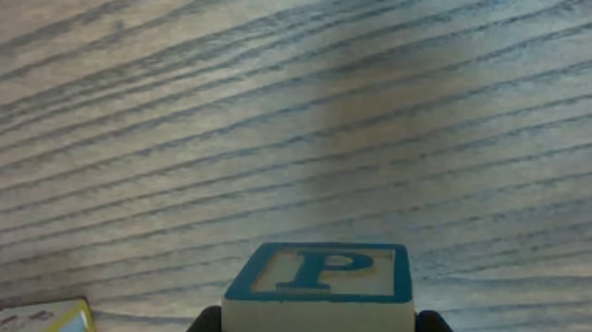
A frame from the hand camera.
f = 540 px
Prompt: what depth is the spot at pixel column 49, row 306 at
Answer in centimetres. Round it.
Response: Approx. 21 cm.

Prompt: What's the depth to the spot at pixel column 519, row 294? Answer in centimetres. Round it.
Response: Approx. 18 cm.

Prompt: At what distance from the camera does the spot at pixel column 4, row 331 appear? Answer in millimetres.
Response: Approx. 197 mm.

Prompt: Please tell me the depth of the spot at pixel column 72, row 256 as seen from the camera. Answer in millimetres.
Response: Approx. 212 mm.

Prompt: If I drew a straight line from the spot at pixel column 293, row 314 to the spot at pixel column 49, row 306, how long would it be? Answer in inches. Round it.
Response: Approx. 6 in.

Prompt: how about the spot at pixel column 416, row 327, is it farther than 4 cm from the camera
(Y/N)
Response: Y.

